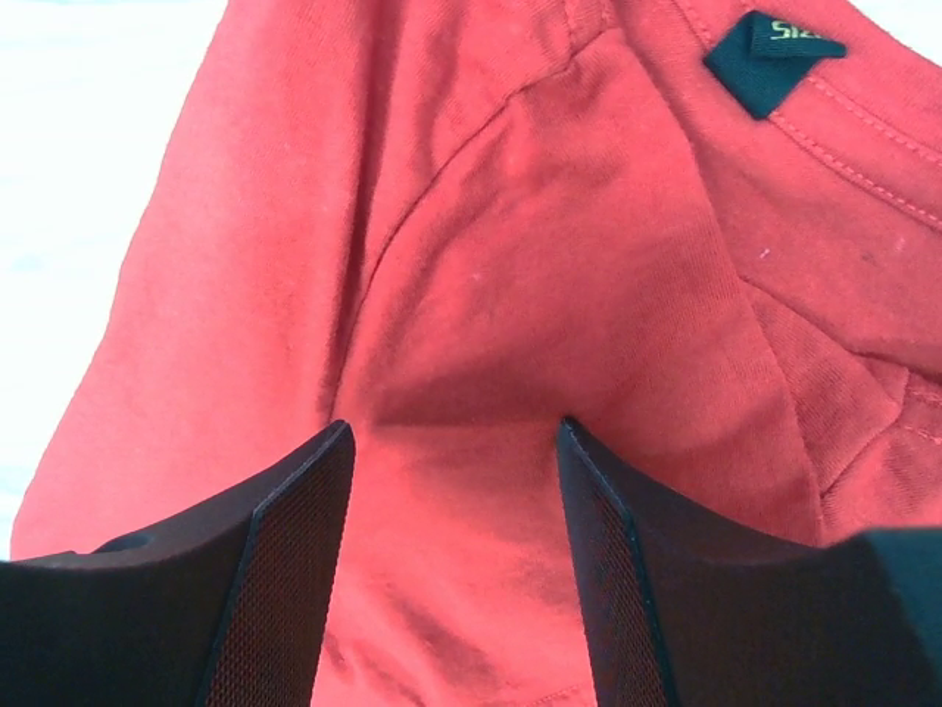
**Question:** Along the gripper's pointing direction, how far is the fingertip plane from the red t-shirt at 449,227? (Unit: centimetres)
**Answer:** 2.7 cm

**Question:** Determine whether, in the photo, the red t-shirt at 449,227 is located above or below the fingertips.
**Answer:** above

